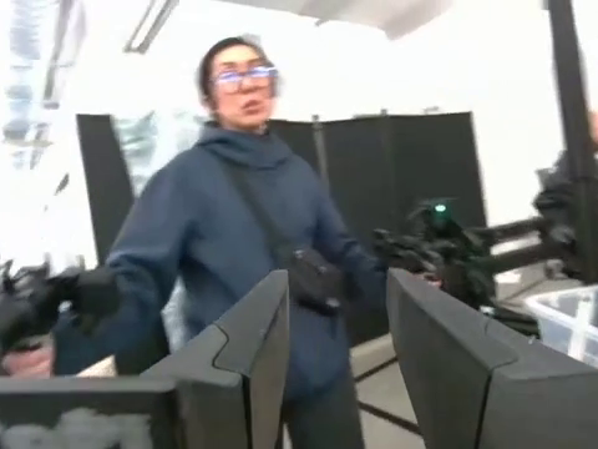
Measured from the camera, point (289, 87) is 3.75 m away.
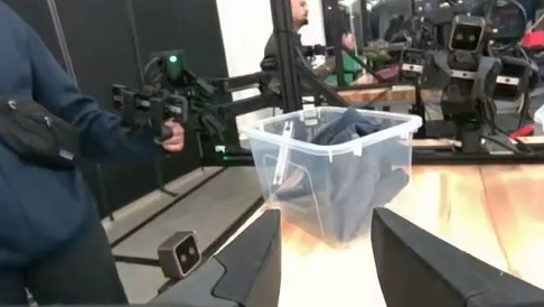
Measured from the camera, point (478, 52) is 0.54 m away.
